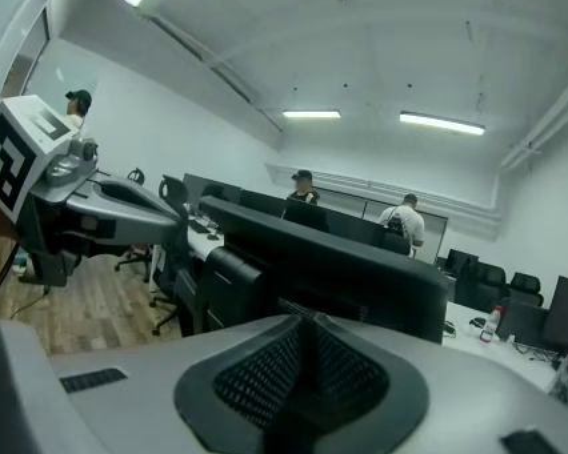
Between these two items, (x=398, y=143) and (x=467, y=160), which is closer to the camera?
(x=467, y=160)

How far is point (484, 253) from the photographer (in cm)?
283.9

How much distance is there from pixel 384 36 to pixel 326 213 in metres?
2.529

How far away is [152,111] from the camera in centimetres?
297.0

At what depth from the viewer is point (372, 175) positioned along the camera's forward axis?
12.844 feet

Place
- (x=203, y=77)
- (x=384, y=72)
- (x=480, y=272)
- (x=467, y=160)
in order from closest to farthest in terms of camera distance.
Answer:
(x=480, y=272)
(x=384, y=72)
(x=467, y=160)
(x=203, y=77)

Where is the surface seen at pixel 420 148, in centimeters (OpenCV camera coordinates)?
(269.8, -157.8, 329.6)

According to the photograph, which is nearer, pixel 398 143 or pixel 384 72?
pixel 384 72

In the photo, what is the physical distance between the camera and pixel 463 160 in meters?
2.808

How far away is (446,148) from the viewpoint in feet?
9.822

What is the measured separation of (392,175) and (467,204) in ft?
5.130

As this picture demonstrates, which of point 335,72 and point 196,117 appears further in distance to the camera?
point 196,117

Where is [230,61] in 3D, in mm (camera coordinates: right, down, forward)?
(-1143, -3179, 3225)

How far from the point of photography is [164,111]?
3.122 m

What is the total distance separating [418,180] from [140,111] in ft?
17.159

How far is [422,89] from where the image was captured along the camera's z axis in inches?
89.94

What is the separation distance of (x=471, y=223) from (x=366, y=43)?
12.414 ft

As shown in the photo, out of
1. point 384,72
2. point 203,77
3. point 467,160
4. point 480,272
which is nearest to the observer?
point 480,272

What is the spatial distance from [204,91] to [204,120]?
610mm

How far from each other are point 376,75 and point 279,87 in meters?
2.067

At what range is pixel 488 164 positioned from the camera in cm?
251.4

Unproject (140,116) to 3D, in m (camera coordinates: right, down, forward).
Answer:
(-2.494, -1.830, 2.853)

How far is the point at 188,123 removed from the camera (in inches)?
138.91
